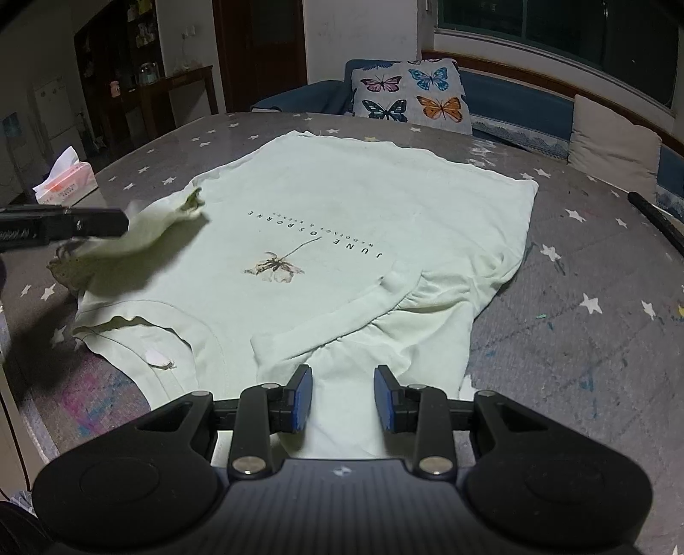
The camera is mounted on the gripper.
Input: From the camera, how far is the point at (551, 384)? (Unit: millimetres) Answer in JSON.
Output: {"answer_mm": 164}
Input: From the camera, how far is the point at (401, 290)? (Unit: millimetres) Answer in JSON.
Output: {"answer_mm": 203}
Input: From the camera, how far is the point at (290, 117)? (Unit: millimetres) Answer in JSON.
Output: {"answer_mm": 591}
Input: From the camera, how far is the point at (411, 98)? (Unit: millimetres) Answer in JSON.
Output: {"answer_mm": 1335}
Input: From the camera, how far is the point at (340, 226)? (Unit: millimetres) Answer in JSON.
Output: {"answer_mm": 284}
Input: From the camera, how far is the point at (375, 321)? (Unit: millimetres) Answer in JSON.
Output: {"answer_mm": 192}
